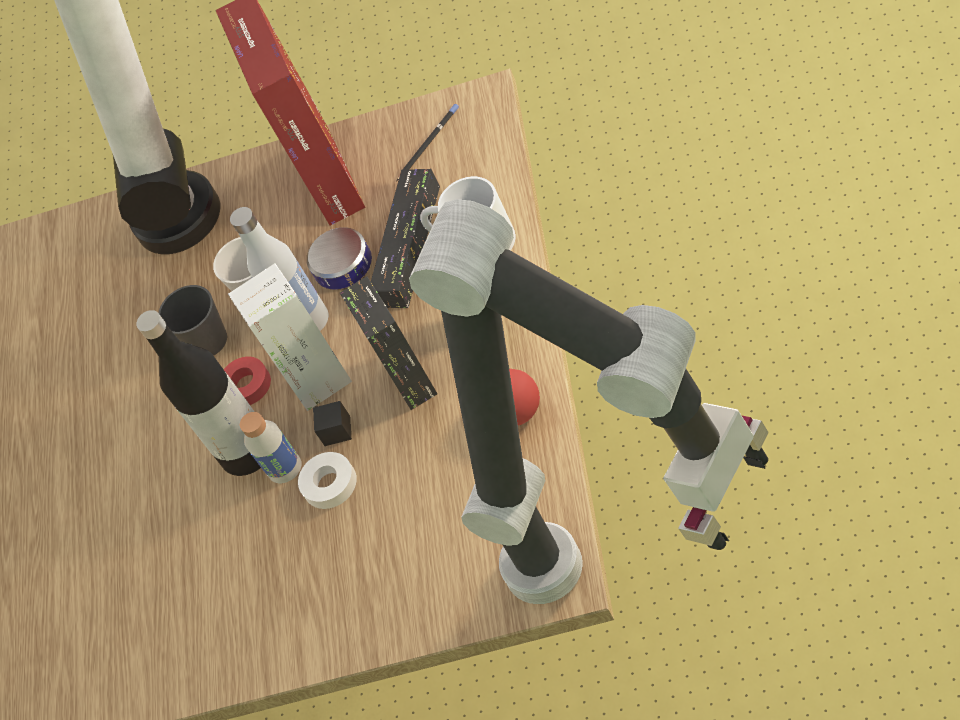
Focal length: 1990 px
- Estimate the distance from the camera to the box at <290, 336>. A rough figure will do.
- Approximately 8 feet.
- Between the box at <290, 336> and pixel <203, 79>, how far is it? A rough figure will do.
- Approximately 5 feet.
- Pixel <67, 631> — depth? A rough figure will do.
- Approximately 8 feet.
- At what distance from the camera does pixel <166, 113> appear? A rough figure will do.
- Approximately 13 feet.
